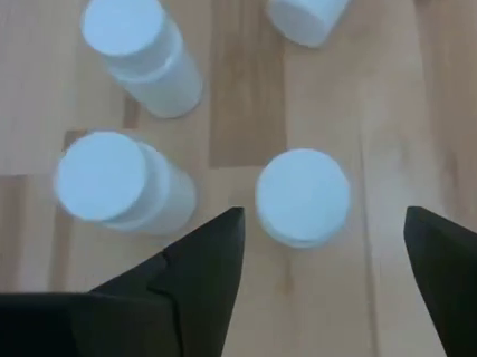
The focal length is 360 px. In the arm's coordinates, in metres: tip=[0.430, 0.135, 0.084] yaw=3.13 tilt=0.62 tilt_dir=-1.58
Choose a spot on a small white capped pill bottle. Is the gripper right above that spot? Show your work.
Small white capped pill bottle: at (302, 194)
Spot straight below the gripper: (320, 227)
Gap right in the image ≈ -0.006 m
Gap up in the image ≈ 0.013 m
Image right, in the arm's axes = (cos(yaw), sin(yaw)) = (cos(3.13), sin(3.13)) = (-1.000, 0.012)
Image up, in the arm's axes = (-sin(yaw), cos(yaw)) = (-0.012, -1.000)
Move = gap right × image right + gap up × image up = -0.006 × (-1.000, 0.012) + 0.013 × (-0.012, -1.000) = (0.006, -0.013) m
Goal = tip + move = (0.430, 0.135) + (0.006, -0.013) = (0.436, 0.122) m
Length of the move = √(0.006² + (-0.013)²) = 0.014 m
Lined up (within 0.02 m)? 0.014 < 0.02, so yes
